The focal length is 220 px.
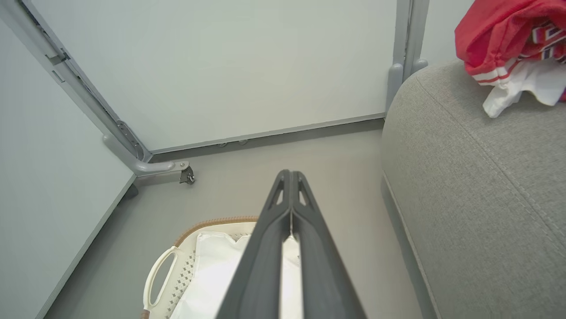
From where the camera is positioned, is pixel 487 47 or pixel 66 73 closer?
pixel 487 47

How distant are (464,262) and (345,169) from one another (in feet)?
1.514

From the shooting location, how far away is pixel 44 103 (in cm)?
54.1

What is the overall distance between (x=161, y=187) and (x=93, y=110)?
34.3cm

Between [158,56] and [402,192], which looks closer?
[402,192]

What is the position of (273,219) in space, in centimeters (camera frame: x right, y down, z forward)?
(-0.3, 2.1, 7.7)

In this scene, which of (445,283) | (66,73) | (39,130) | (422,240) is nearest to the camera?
(445,283)

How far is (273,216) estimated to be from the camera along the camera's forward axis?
0.078 metres

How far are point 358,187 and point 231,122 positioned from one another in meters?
0.484

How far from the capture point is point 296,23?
57.0 cm

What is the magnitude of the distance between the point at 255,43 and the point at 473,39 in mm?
512

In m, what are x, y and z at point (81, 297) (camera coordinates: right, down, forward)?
(-0.564, 0.388, 0.578)

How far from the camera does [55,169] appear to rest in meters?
0.551

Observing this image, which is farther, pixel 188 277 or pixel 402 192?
pixel 188 277

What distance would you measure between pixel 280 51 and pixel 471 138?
0.518 meters

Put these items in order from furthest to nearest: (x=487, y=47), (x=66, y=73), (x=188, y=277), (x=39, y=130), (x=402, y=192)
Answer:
(x=66, y=73) → (x=39, y=130) → (x=188, y=277) → (x=402, y=192) → (x=487, y=47)

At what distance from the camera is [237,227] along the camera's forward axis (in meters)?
0.473

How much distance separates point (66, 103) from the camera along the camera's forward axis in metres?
0.598

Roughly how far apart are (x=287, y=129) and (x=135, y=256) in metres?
0.626

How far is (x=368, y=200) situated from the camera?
586 millimetres

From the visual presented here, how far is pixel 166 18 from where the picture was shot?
1.879 ft

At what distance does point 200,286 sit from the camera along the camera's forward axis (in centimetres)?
45.3

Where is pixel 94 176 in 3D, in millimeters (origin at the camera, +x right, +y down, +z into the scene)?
(-579, 55, 655)
